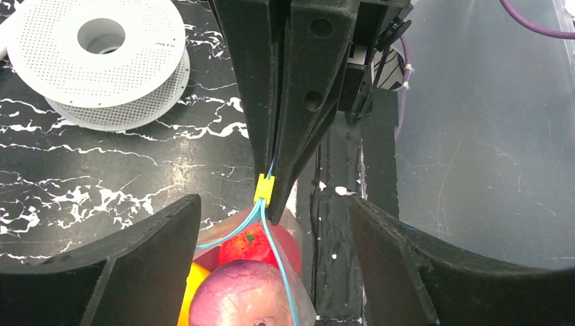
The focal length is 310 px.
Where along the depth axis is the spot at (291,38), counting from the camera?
~114mm

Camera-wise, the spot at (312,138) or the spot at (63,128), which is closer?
the spot at (312,138)

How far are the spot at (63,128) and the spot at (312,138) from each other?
~365mm

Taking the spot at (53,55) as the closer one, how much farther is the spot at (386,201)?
~96mm

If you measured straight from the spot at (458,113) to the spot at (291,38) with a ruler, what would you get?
~504mm

